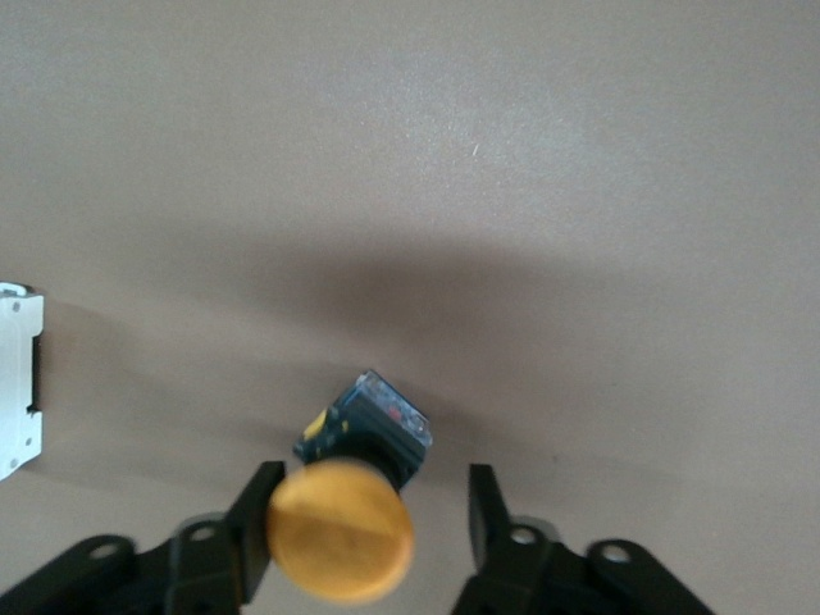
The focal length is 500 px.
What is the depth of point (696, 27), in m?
0.166
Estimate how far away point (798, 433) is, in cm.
19.1
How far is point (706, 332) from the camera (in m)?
0.186
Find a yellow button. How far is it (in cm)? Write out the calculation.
Position in the image: (340, 528)
Edge pixels: (267, 531), (411, 531)
Apparent size = 411 − 267 = 144 px
Real size ≈ 3.8 cm
Distance = focal length × real size ÷ apparent size = 500 × 3.8 ÷ 144 = 13.2 cm
